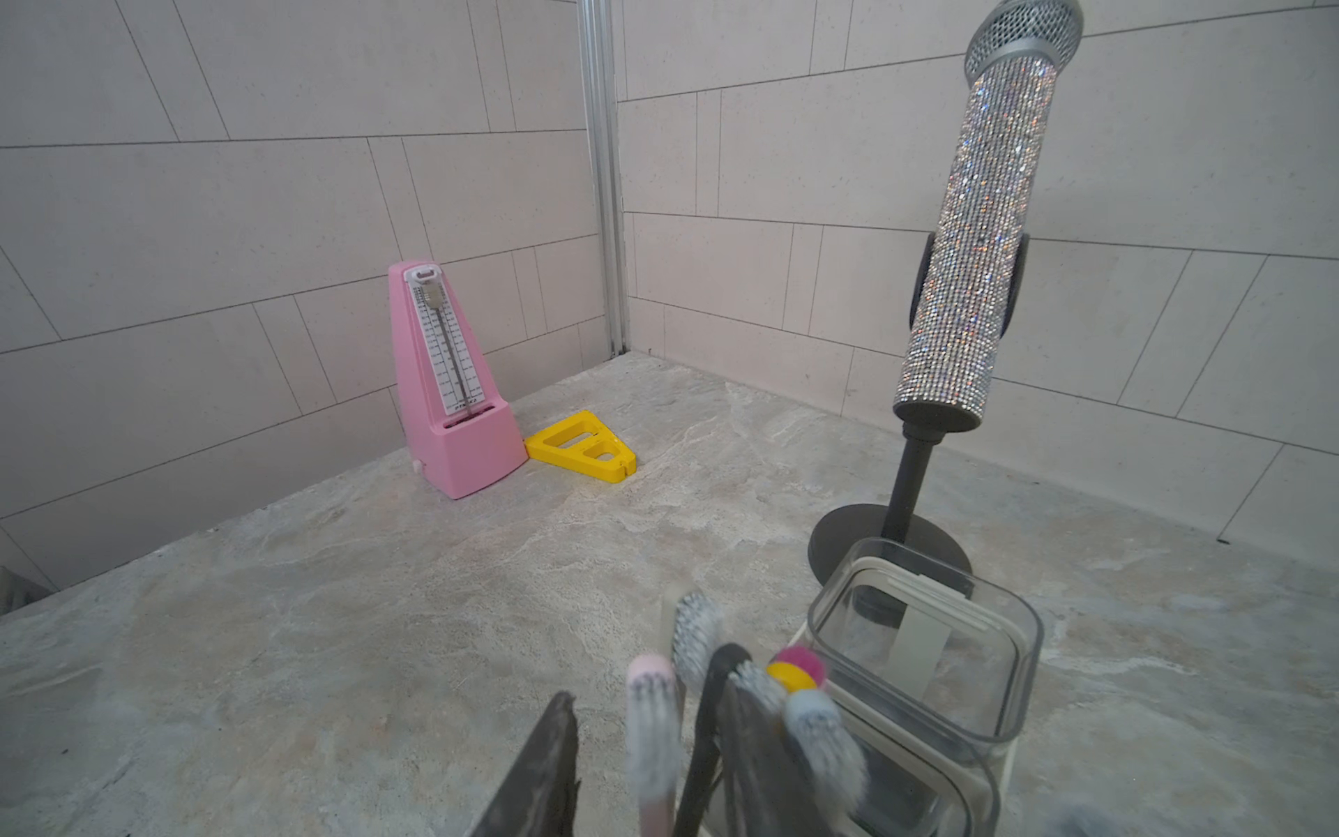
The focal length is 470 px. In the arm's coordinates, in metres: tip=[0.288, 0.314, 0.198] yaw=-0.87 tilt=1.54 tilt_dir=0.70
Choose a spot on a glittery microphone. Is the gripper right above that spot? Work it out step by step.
Glittery microphone: pixel (1025, 42)
Going straight down, the gripper lands at: (651, 711)
Offset right in the image: about 0.200 m
Offset up in the image: about 0.241 m
Image right, in the arm's axes = (cos(yaw), sin(yaw)) = (cos(-0.87), sin(-0.87)) = (0.645, -0.764)
Image up, in the arm's axes = (-sin(yaw), cos(yaw)) = (0.764, 0.645)
Move = offset right * image right + offset up * image up = 0.200 * (0.645, -0.764) + 0.241 * (0.764, 0.645) = (0.313, 0.003) m
New position = tip + move = (0.288, 0.314) + (0.313, 0.003) = (0.601, 0.317) m
Length of the move = sqrt(0.313^2 + 0.003^2) = 0.313 m
Lined up (within 0.02 m)? 0.313 >= 0.02, so no
